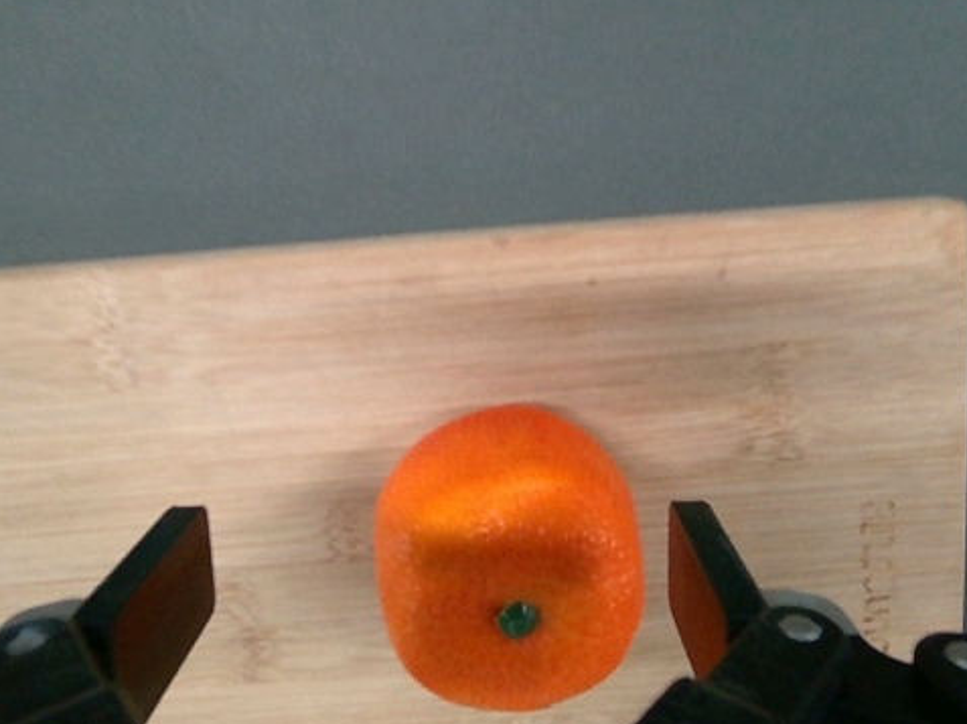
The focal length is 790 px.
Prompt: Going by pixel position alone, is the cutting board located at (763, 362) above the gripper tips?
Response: Yes

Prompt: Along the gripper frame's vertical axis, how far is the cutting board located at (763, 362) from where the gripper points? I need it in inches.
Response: 1.1 inches up

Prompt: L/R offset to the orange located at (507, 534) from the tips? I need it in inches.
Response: 0.5 inches to the right

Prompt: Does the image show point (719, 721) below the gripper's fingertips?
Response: Yes

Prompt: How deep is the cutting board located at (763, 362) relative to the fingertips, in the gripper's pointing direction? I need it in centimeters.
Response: About 5.5 centimeters

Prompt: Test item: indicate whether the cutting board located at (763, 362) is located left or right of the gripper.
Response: Right

